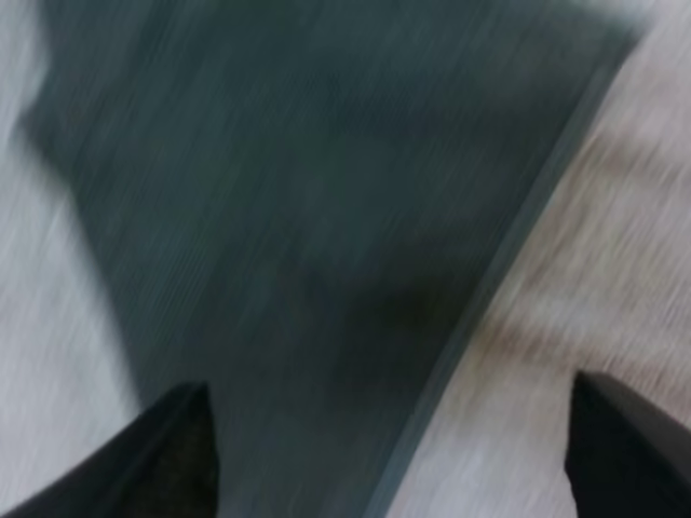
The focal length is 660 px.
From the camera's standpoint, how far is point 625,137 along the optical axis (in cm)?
24.3

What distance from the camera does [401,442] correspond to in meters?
0.26

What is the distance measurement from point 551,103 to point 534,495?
14.9 cm

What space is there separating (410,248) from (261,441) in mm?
99

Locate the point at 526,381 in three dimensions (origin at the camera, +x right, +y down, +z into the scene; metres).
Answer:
(0.066, 0.043, 0.253)

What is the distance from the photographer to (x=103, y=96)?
10.46 inches

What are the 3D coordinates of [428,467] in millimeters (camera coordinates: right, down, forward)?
(29, 78, 259)

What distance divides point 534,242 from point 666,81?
74 millimetres

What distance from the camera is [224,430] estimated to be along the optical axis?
268mm

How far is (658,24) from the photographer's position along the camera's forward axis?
239 mm

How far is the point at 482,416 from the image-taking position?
25.5 cm

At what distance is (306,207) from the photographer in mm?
259

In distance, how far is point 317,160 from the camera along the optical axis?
0.26 m

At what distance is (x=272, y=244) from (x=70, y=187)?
0.09 metres

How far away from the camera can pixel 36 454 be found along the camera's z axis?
278 mm

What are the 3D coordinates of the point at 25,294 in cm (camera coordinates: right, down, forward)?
(-13.6, 1.0, 27.5)

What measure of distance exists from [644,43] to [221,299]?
0.610 feet

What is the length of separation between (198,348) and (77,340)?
0.05 meters
